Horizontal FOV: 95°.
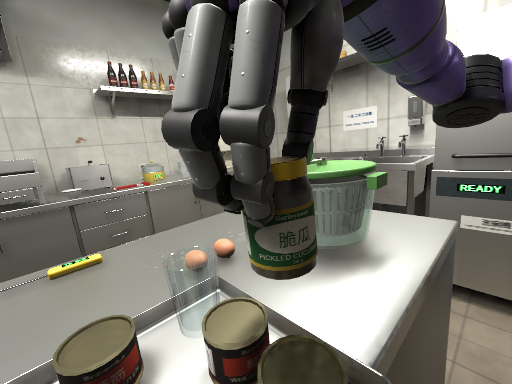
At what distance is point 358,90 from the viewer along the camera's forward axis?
2323 millimetres

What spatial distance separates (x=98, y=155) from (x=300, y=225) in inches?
99.20

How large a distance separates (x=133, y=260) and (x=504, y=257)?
1864 mm

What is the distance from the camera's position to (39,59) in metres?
1.87

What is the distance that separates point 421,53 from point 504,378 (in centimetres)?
150.6

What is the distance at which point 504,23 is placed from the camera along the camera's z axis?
1516 mm

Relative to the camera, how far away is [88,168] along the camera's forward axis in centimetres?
185.0

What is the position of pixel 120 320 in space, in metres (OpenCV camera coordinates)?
(-0.158, 0.150, 0.273)

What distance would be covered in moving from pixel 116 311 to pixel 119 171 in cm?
227.9

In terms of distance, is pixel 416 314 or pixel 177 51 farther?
pixel 416 314

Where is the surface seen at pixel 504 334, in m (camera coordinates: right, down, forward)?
(1.338, 0.767, 1.259)

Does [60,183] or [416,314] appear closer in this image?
[416,314]

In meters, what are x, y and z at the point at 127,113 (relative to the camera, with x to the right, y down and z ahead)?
(-1.277, -0.780, 2.323)

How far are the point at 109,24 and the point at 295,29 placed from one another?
2.77 metres

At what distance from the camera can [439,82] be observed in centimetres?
44.1

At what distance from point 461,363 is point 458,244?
65.6cm

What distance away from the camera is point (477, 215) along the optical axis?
1363 mm

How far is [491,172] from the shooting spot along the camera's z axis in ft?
4.22

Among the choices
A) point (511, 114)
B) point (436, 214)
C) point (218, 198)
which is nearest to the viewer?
point (218, 198)

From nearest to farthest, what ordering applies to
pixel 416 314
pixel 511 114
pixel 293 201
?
pixel 293 201
pixel 416 314
pixel 511 114

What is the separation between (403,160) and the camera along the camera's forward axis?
6.767 feet

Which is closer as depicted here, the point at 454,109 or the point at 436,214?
the point at 454,109

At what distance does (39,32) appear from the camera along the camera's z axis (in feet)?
6.09
